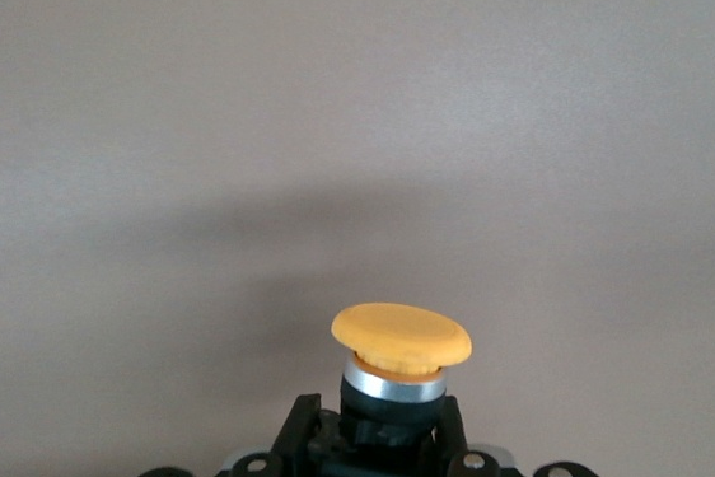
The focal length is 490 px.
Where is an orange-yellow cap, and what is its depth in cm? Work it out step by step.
Location: (407, 341)
Edge pixels: (339, 339), (470, 339)
Size in the image = 470 - 339 = 131 px
True size ~ 3.5 cm
Depth = focal length * true size / size in the image = 490 * 3.5 / 131 = 13.1 cm
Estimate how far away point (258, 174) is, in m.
0.32
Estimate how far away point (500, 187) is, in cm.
31.7
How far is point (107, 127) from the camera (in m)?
0.31
